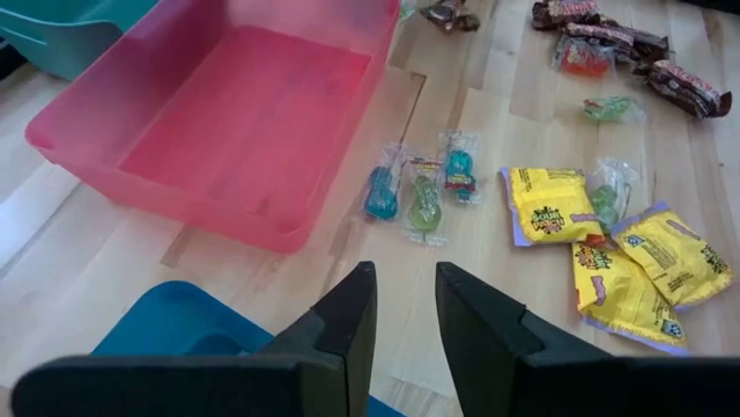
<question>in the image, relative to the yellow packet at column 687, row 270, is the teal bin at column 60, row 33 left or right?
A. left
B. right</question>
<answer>A</answer>
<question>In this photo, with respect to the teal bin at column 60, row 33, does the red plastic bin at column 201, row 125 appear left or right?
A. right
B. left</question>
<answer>A</answer>
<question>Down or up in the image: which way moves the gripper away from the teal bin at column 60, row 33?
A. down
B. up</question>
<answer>A</answer>
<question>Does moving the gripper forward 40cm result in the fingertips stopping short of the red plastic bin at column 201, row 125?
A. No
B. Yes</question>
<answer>A</answer>
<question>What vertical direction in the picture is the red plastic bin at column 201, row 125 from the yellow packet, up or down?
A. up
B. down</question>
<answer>A</answer>
